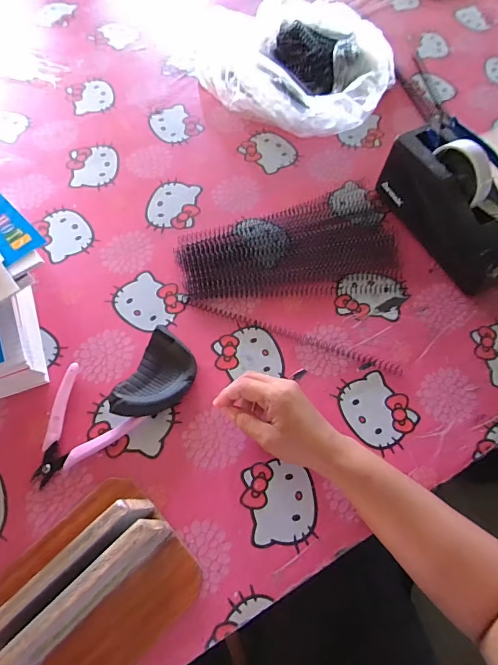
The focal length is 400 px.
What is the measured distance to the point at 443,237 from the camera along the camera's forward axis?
1.618 ft

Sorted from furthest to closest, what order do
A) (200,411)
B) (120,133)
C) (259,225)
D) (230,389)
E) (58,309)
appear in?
(120,133), (259,225), (58,309), (200,411), (230,389)

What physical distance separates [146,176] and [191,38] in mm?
313

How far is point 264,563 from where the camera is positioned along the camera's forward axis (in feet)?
1.236

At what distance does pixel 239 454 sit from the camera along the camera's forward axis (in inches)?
16.44

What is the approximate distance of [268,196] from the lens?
56.3cm

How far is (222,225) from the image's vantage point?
21.13 inches

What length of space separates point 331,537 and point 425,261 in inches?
13.90

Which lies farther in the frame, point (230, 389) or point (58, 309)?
point (58, 309)

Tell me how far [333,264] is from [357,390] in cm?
16.5

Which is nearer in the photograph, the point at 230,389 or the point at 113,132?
the point at 230,389

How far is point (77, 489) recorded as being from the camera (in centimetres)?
40.2

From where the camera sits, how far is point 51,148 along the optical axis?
0.591 metres

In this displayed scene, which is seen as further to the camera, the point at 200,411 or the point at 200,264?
the point at 200,264

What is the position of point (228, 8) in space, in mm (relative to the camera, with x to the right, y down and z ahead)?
(-37, -586, 721)

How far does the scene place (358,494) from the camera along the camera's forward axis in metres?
0.361

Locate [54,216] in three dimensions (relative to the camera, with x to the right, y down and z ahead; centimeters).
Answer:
(-26.3, -15.7, 53.8)

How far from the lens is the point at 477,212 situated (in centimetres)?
45.8

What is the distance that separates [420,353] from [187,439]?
0.287 metres

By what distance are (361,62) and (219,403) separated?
588mm

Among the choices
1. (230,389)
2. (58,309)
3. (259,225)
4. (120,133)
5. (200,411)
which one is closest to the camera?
(230,389)

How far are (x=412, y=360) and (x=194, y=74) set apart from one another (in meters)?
0.577

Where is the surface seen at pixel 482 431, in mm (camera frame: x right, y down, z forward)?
(254, 108, 434)
